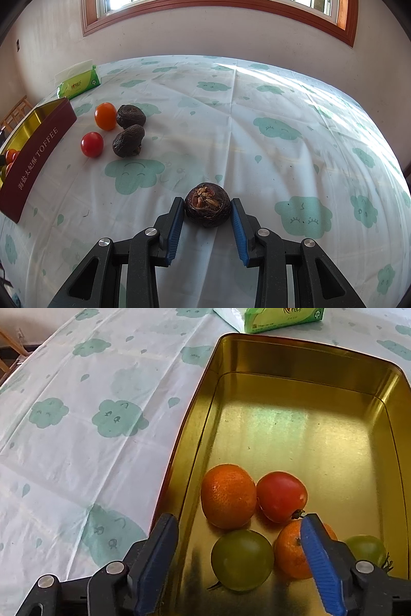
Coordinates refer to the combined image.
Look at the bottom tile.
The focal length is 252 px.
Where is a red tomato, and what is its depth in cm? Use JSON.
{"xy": [282, 495], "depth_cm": 15.2}
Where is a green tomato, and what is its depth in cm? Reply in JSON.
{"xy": [242, 560], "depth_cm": 12.6}
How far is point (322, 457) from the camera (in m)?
0.197
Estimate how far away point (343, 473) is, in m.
0.189
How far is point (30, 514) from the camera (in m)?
0.162
